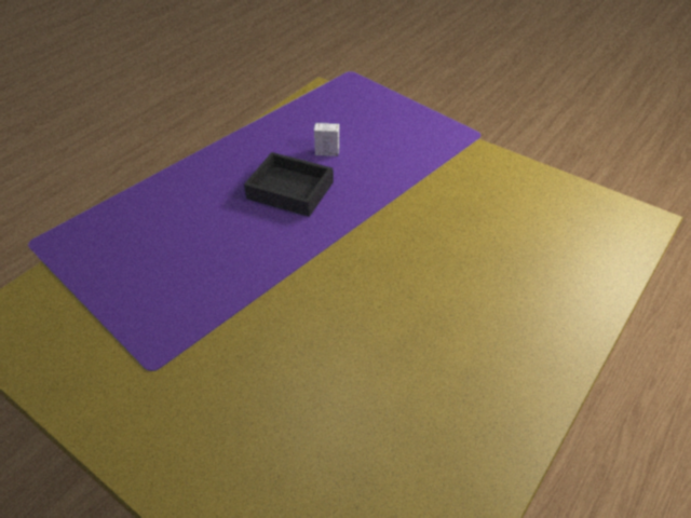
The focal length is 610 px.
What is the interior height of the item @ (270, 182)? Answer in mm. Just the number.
23
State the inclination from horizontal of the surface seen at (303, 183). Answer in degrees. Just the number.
0
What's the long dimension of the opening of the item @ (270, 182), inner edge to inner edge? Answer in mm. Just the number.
97
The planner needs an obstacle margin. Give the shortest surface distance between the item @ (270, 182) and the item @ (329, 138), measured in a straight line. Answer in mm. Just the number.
54
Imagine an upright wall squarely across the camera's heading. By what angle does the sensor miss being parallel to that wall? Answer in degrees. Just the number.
46
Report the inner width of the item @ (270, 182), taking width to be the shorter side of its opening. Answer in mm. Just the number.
78
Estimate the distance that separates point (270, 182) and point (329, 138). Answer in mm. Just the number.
126
